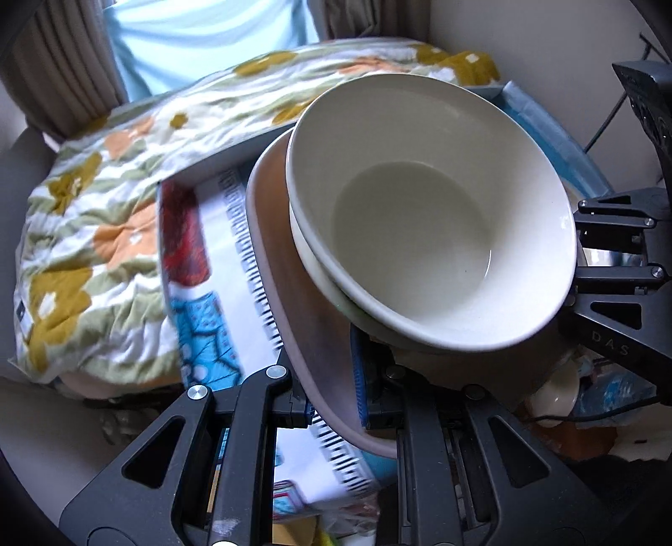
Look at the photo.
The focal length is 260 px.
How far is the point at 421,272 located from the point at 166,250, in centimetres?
24.6
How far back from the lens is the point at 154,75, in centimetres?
82.1
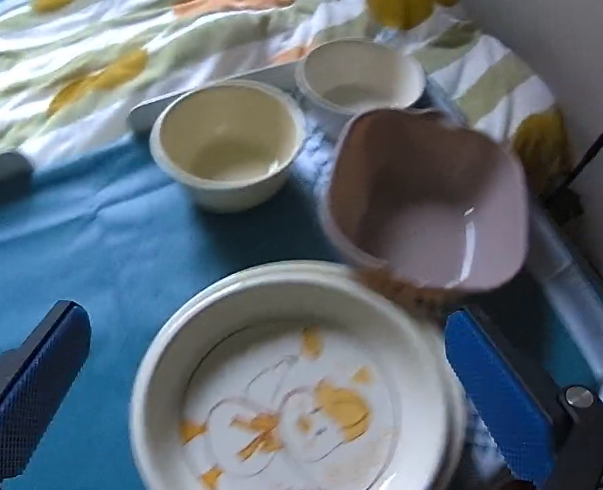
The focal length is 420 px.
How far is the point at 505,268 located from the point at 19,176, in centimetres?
42.4
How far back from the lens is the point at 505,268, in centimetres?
26.5
